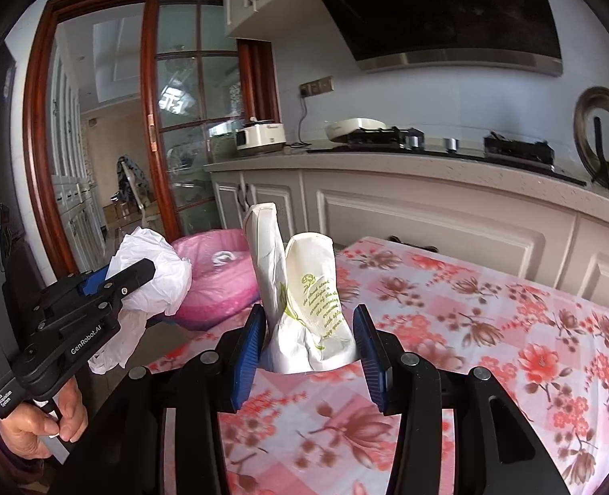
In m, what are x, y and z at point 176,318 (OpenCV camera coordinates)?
(-0.230, 0.126, 0.392)

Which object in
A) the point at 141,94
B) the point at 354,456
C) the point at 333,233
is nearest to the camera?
the point at 354,456

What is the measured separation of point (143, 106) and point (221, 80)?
0.562 meters

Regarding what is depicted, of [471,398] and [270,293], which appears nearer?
[471,398]

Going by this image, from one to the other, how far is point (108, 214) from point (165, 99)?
4591mm

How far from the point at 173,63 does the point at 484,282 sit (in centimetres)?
178.1

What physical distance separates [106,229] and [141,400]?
5.182m

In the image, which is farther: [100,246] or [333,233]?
[100,246]

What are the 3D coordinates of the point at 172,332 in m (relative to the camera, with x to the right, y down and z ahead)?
(-0.762, 0.484, 1.218)

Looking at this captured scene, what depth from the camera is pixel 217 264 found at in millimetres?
402

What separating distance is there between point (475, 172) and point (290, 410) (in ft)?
1.553

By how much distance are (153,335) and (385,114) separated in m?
1.721

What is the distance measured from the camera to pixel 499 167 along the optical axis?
323 millimetres

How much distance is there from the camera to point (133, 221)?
3823 mm

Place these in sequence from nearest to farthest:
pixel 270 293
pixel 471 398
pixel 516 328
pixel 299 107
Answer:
pixel 471 398 → pixel 270 293 → pixel 516 328 → pixel 299 107

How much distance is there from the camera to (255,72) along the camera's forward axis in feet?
4.531

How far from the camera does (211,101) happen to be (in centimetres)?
132.3

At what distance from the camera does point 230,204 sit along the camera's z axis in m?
1.219

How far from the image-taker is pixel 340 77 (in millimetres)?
1078

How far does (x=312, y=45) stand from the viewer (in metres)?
1.092

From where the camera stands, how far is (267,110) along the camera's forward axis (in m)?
1.505

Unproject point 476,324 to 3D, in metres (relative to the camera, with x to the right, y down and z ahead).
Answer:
(0.248, 0.111, 0.283)

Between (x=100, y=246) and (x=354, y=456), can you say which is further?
(x=100, y=246)
